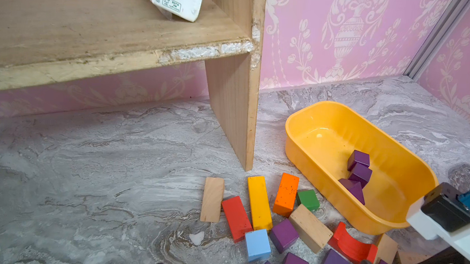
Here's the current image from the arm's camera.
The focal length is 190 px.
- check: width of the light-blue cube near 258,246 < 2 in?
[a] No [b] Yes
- b
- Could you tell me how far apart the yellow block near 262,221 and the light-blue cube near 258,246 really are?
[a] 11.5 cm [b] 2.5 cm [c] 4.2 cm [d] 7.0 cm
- c
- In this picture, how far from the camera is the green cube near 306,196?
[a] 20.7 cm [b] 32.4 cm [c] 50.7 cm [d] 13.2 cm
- b
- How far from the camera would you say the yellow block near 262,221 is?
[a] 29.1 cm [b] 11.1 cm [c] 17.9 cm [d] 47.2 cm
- a
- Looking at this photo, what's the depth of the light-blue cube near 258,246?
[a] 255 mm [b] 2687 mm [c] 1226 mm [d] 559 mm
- a
